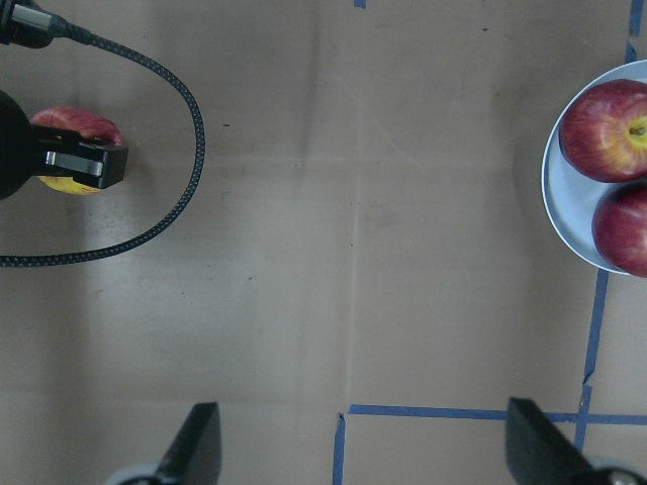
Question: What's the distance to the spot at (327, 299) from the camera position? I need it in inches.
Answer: Roughly 17.4 in

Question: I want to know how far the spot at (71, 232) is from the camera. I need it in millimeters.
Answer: Roughly 435 mm

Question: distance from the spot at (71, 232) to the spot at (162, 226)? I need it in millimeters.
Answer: Roughly 86 mm

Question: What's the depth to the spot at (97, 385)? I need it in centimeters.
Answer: Roughly 45.8 cm

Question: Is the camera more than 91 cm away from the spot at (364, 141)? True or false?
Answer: False

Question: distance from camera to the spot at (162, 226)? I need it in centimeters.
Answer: Roughly 43.2 cm

